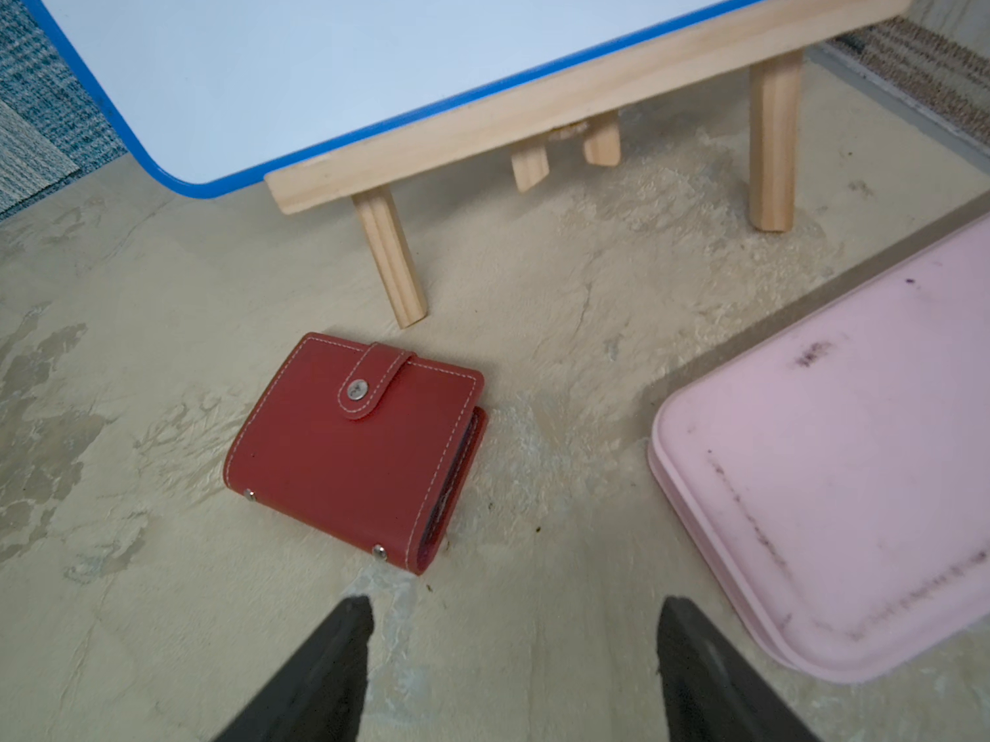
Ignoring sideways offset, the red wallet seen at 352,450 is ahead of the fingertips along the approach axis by nine centimetres.
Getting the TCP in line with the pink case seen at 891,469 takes eleven centimetres right and zero centimetres up.
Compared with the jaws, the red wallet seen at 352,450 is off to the left.
